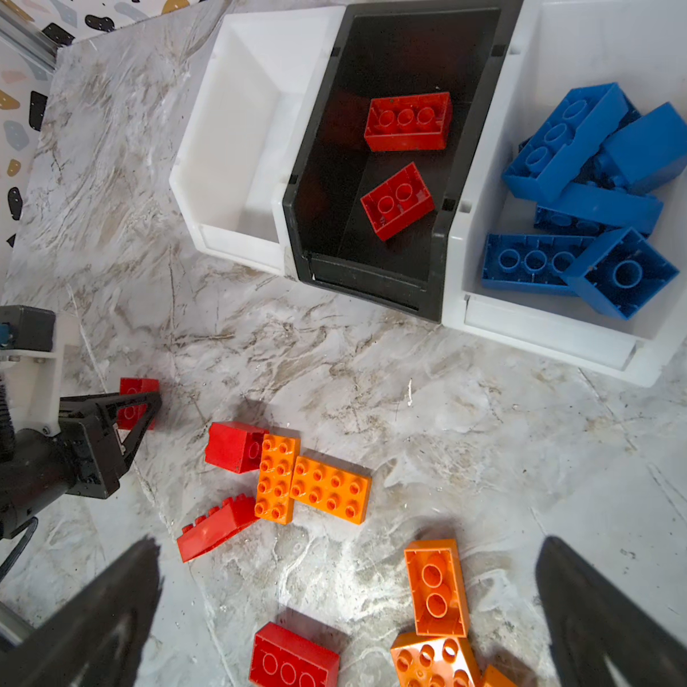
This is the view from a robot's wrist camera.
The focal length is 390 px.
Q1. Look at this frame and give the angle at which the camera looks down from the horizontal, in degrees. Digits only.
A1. 64

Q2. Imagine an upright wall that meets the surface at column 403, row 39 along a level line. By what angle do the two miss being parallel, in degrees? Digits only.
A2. 5

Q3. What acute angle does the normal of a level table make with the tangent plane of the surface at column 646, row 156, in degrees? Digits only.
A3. 87

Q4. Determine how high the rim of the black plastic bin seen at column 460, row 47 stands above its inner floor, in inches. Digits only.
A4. 3

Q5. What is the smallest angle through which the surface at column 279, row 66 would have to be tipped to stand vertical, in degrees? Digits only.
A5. 0

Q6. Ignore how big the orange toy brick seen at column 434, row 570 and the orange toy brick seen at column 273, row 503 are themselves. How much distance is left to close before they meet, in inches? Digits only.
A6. 4

